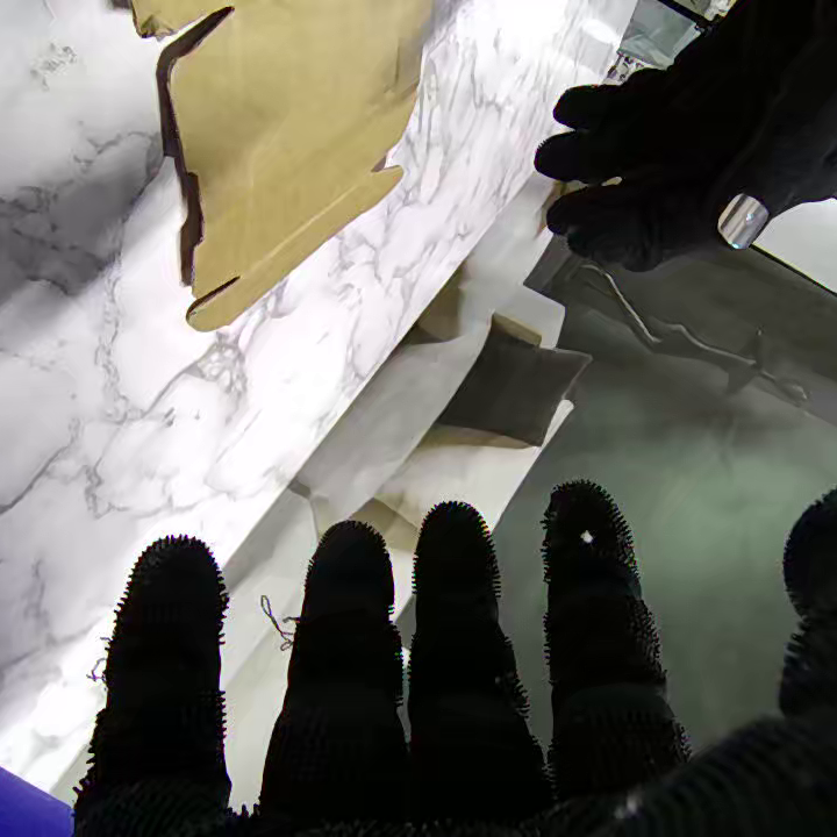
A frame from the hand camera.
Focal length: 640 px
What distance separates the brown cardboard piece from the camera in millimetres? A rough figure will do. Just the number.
221
